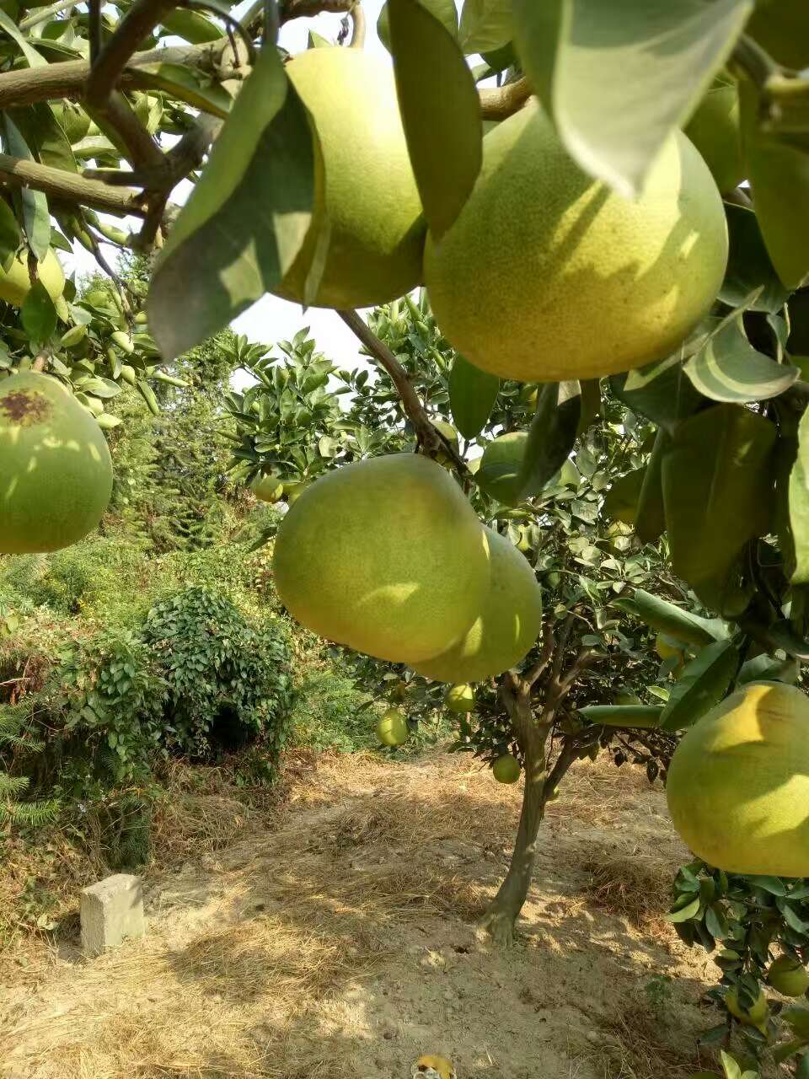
From the camera's viewpoint, the farther of the large yellow-green pomelo at [575, 260] and the gray stone marker at [111, 913] is the gray stone marker.
Width-wise, the large yellow-green pomelo at [575, 260] comes in at 6 inches.
The true width of the gray stone marker at [111, 913] is 10 inches.
